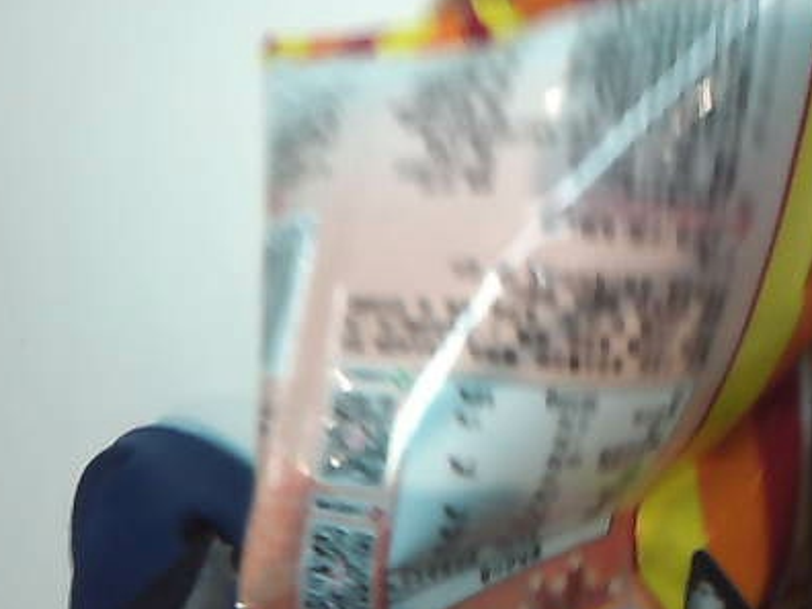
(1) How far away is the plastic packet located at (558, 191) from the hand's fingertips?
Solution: 2.0 inches
